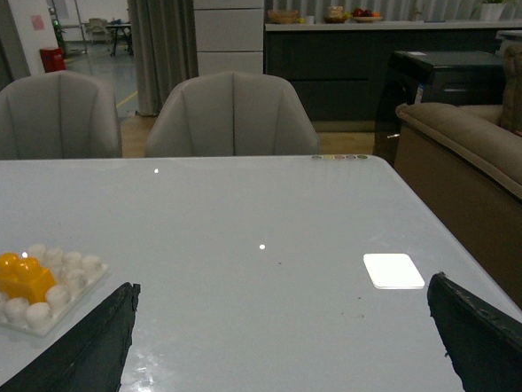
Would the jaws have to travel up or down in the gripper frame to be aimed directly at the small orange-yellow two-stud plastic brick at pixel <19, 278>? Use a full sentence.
In the gripper's own frame, the vertical direction toward the small orange-yellow two-stud plastic brick at pixel <19, 278> is down.
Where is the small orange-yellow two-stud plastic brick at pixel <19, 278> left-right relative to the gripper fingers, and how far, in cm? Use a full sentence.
The sideways correction needed to align the end effector with the small orange-yellow two-stud plastic brick at pixel <19, 278> is 26.9 cm left.
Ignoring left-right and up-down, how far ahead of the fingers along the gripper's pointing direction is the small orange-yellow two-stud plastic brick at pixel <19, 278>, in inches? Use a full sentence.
The fingertips would draw even with the small orange-yellow two-stud plastic brick at pixel <19, 278> after a forward move of 9.4 in.
